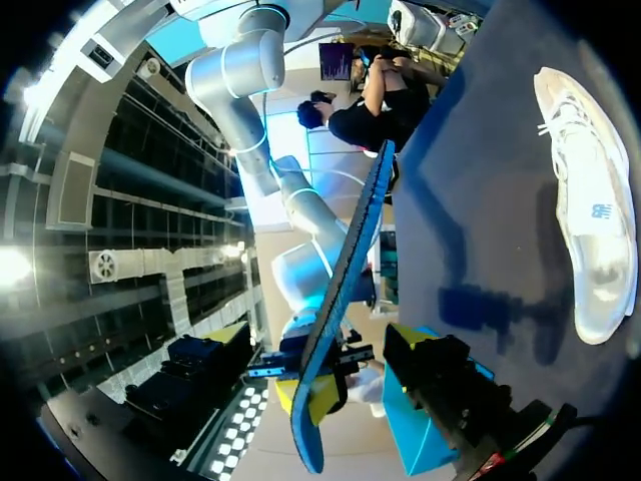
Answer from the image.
Q: Is pixel (406, 162) nearer than 2m to the camera or not? True or false?
A: true
Q: Of the two, pixel (224, 307) and pixel (154, 264), which is closest to the camera?
A: pixel (154, 264)
Q: What's the depth to pixel (333, 164)? A rough figure will do.
A: 2.0m
Q: Give me the depth of pixel (286, 85). A rough figure will do.
A: 2.1m
Q: Give the depth of pixel (372, 77) relative to the camera. A rough figure will do.
A: 0.8m
Q: How far away does pixel (342, 97) sit from the point where this was shot? A rough figure will do.
A: 2.0m
